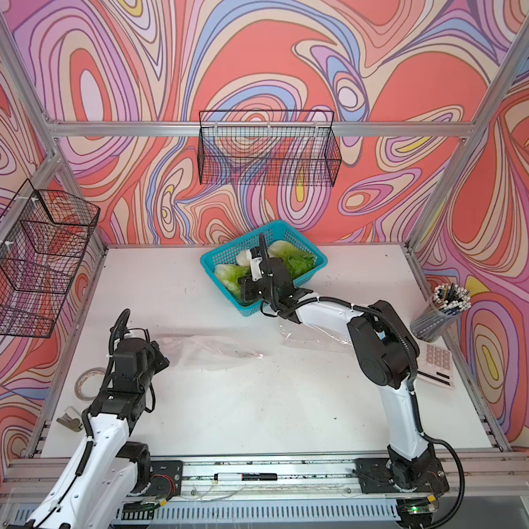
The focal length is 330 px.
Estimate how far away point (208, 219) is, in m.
1.176
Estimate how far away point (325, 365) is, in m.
0.935
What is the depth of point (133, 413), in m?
0.591
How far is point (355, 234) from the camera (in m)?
1.238
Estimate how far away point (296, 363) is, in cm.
93.4
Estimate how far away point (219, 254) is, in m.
1.083
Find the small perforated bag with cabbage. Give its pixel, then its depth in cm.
(207, 352), 75.6 cm
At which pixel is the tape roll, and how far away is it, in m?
(86, 372), 0.887 m
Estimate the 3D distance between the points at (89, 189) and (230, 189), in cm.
46.2
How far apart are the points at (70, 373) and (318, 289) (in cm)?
79.0
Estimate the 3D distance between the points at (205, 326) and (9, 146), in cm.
68.8
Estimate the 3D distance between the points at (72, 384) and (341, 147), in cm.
102.4
